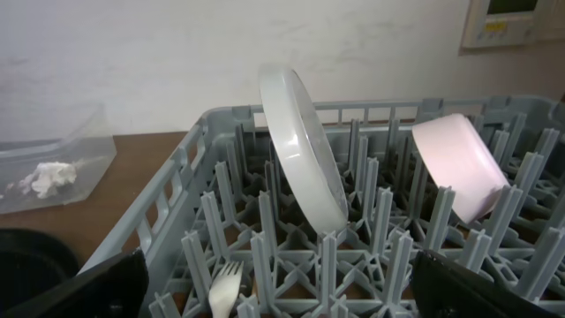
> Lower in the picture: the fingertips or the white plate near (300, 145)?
the fingertips
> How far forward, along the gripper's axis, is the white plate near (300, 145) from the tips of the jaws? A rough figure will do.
around 13 cm
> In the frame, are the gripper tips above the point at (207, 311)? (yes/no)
yes
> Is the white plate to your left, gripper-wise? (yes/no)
no
